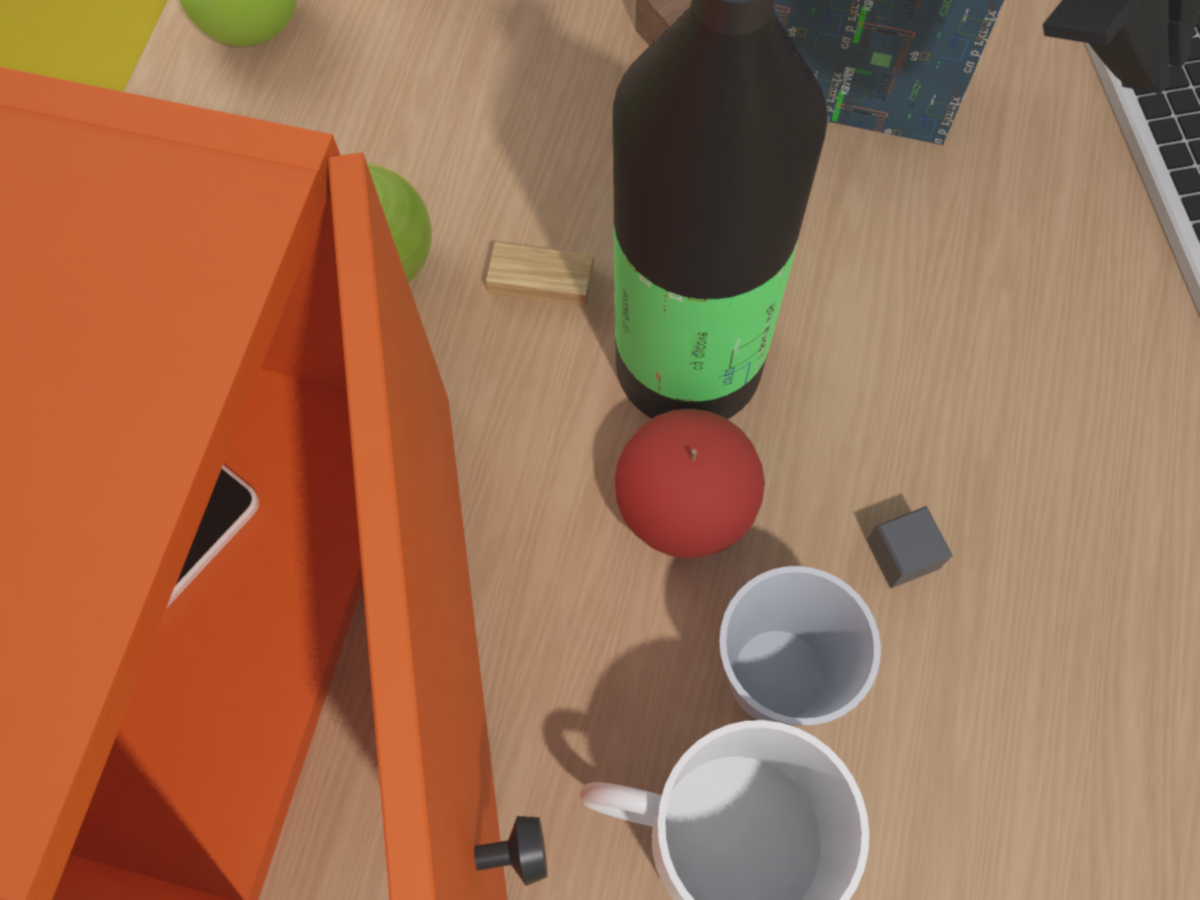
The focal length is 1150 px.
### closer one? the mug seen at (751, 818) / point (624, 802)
Point (624, 802).

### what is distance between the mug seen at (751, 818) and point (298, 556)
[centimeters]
27.8 centimetres.

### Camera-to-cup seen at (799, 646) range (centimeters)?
62.1 centimetres.

